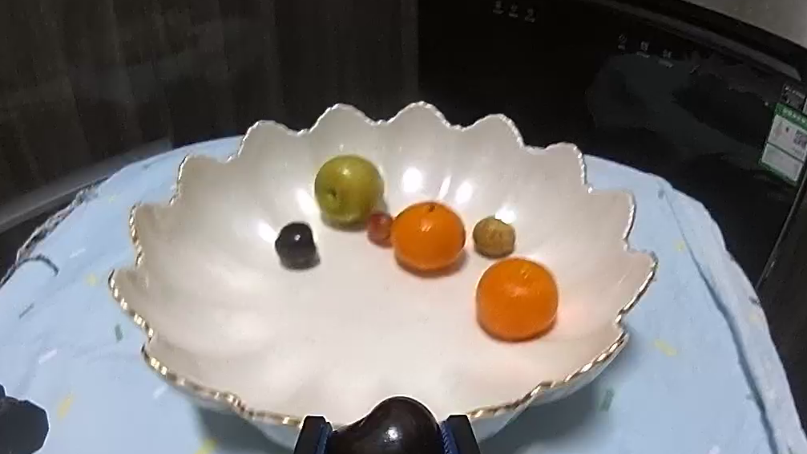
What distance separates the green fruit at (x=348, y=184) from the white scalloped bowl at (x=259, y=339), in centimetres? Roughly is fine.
Taking depth into account, the green fruit at (x=348, y=184) and the white scalloped bowl at (x=259, y=339) are 12cm apart.
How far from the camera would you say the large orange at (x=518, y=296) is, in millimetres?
The large orange at (x=518, y=296) is at a depth of 243mm.
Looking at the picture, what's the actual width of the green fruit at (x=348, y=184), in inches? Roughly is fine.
The real width of the green fruit at (x=348, y=184) is roughly 2in.
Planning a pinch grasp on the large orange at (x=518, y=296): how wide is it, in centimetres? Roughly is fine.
The real-world width of the large orange at (x=518, y=296) is close to 4cm.
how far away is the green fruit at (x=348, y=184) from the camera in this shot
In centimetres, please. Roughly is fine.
In this image, the depth of the green fruit at (x=348, y=184) is roughly 32cm.
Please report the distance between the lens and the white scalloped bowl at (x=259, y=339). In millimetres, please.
From where the picture was taken, the white scalloped bowl at (x=259, y=339) is about 267mm away.
